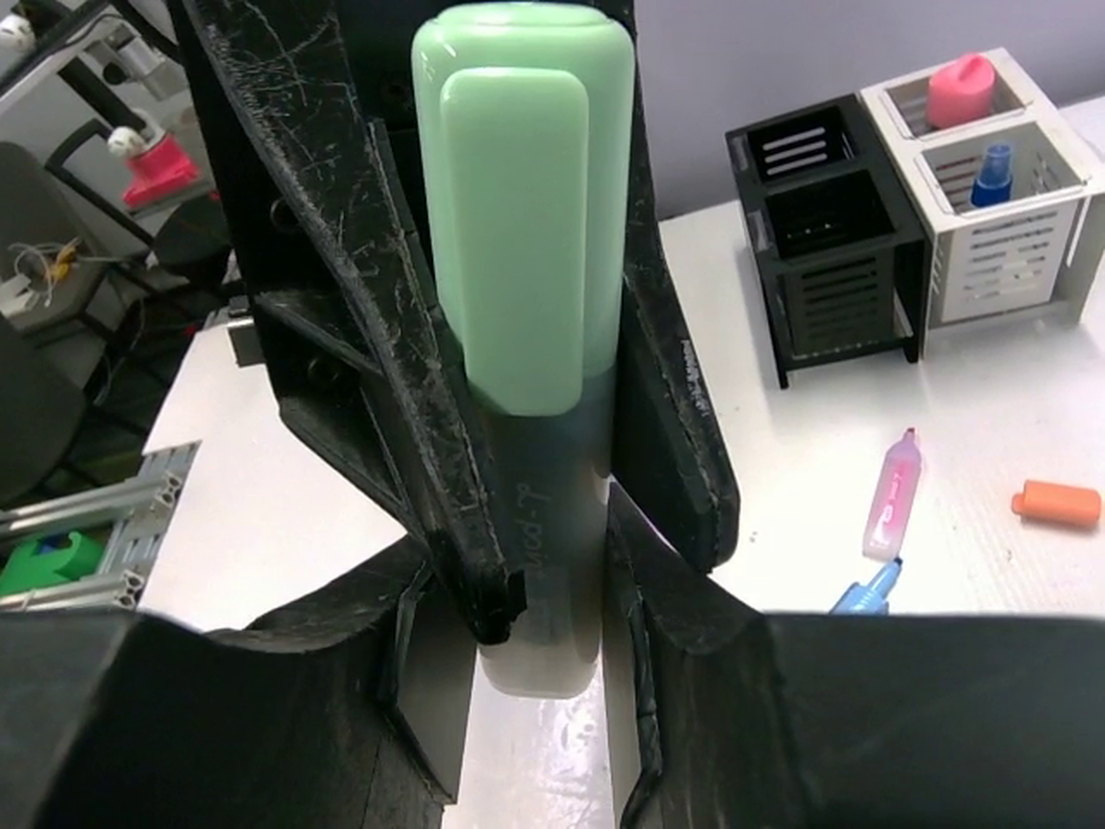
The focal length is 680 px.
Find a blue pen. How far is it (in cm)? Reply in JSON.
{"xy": [869, 600], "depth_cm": 43.1}
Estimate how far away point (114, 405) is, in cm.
248.5
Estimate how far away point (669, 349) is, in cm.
9.0
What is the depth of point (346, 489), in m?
0.666
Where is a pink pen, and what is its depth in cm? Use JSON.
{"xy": [900, 475], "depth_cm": 47.2}
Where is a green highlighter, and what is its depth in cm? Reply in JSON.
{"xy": [524, 85], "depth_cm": 6.7}
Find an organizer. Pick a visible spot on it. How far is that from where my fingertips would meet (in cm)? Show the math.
Where the fingertips would meet: at (540, 497), depth ≈ 14.9 cm
Organizer: at (800, 189), depth ≈ 50.8 cm
Forward = object depth − fingertip depth = 50.8 − 14.9 = 35.9 cm
Right of the fingertips ≈ 18.1 cm
Down from the fingertips ≈ -18.5 cm
Distance = √(forward² + right² + down²) = √(35.9² + 18.1² + (-18.5)²) = 44.3 cm
